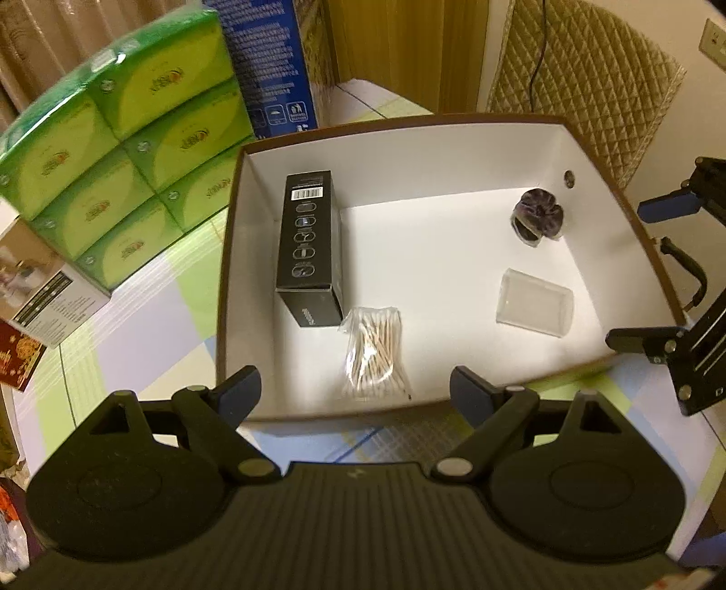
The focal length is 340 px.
the dark purple scrunchie at x=538, y=216 to the blue milk carton at x=277, y=64 straight line (m): 0.322
distance from camera to the dark purple scrunchie at x=538, y=216 (m): 0.317
more distant of the black carton at x=309, y=241 / the quilted mat at x=586, y=77: quilted mat
